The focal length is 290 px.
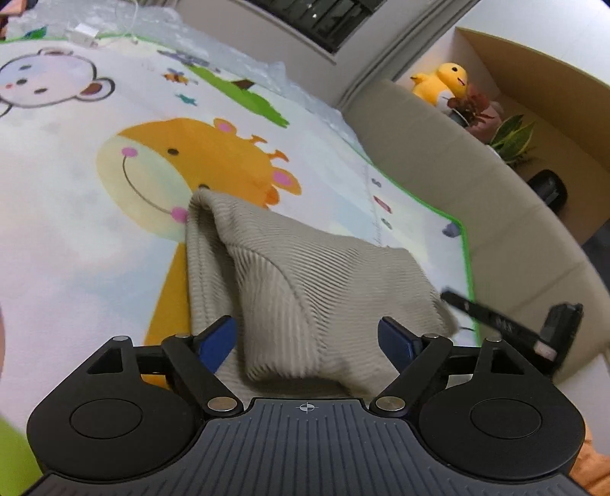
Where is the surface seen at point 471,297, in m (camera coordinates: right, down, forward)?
(0.362, 0.097, 0.545)

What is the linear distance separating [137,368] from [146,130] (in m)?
0.293

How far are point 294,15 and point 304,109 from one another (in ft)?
5.334

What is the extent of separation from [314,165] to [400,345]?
449 millimetres

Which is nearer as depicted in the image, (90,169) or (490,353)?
(490,353)

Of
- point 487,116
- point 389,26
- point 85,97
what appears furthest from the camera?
point 389,26

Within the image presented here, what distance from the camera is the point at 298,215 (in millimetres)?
358

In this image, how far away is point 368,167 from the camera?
751 mm

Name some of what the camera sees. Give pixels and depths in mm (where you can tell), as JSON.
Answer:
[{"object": "striped garment", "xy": [305, 274]}, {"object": "play mat", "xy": [76, 213], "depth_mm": 157}, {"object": "beige sofa", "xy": [477, 190], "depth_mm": 645}]

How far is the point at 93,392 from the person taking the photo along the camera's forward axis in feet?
0.173

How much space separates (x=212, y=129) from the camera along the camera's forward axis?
1.149ft

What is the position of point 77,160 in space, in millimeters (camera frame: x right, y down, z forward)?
(-199, -81, 180)

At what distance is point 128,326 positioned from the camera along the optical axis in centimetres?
14.3

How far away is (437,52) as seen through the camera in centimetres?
111.7

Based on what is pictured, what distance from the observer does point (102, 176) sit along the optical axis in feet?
0.630

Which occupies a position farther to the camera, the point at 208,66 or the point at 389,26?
the point at 389,26

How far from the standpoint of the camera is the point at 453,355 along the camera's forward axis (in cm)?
8.3

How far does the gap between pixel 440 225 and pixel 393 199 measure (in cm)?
14.1
